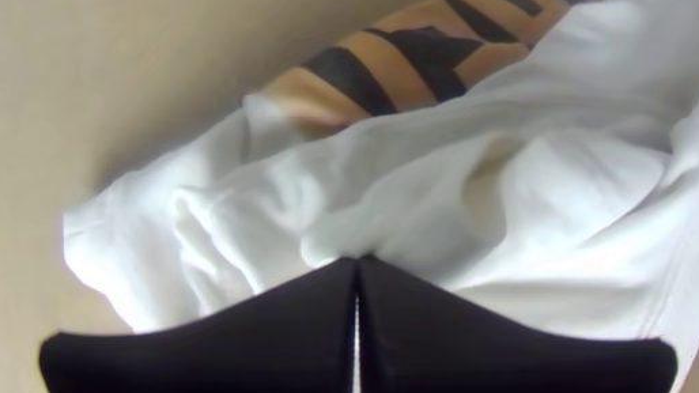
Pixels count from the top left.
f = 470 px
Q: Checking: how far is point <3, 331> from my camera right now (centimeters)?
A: approximately 16.0 centimeters
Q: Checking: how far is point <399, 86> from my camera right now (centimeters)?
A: approximately 17.5 centimeters
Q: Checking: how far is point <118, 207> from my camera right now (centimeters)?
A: approximately 15.3 centimeters
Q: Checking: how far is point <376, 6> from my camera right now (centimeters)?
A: approximately 22.5 centimeters
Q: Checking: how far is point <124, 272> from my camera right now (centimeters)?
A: approximately 14.4 centimeters
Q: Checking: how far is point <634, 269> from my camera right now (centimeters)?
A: approximately 14.5 centimeters
